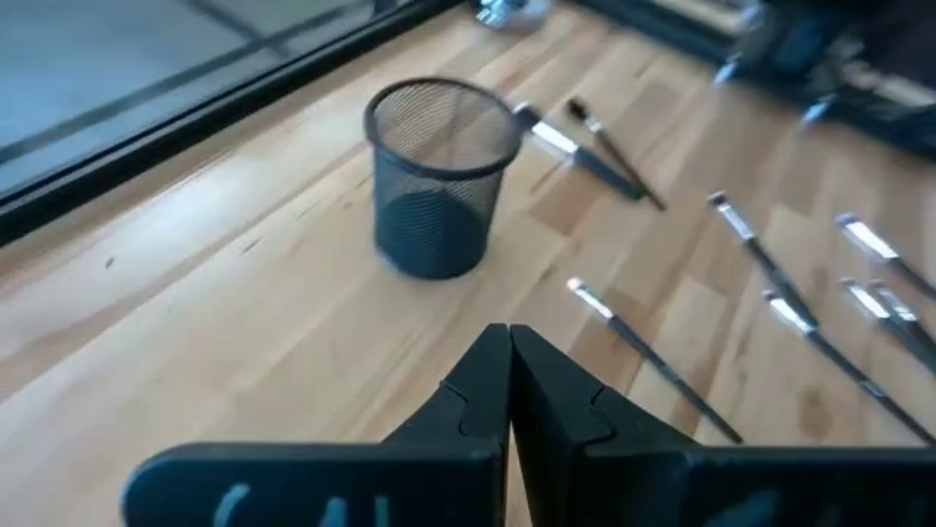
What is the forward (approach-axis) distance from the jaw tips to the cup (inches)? Roughly 5.8 inches
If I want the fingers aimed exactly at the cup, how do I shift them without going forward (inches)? 1.1 inches left, 0.6 inches up
